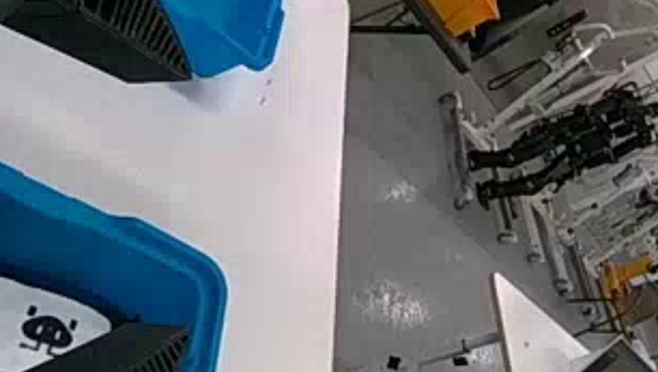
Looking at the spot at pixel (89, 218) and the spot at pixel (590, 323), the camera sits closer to the spot at pixel (89, 218).
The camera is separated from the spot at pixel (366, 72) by 2.85 meters.
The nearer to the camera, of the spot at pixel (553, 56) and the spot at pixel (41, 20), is the spot at pixel (41, 20).
